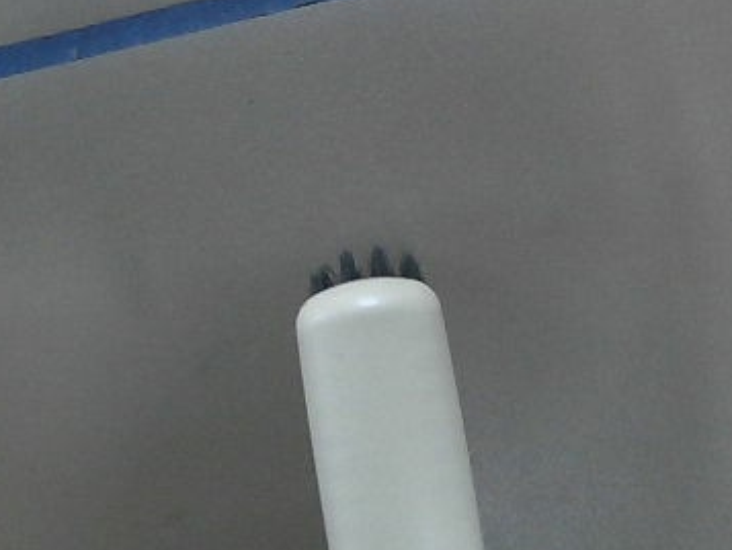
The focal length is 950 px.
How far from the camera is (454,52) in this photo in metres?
0.297

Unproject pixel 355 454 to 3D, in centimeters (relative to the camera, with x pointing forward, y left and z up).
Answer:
(25.6, 0.3, -4.7)

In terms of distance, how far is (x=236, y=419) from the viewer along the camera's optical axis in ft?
1.002

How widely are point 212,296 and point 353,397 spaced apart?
71mm

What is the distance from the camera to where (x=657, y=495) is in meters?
0.306

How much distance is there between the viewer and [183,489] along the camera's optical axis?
307 mm

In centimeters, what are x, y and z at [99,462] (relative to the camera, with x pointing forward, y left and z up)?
(30.7, 8.5, -5.9)

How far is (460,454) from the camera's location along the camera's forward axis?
0.849 feet

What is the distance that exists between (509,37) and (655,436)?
0.436 ft

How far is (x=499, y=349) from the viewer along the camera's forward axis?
0.304 m

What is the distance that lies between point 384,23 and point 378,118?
3.0 cm

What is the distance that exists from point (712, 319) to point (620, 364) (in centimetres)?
3.2

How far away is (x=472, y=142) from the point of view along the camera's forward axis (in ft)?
0.981

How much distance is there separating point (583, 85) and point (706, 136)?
0.042m

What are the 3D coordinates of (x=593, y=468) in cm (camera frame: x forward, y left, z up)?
(30.6, -7.1, -6.0)

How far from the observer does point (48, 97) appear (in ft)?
0.979

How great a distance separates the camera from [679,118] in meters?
0.298

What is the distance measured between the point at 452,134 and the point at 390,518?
0.118 metres
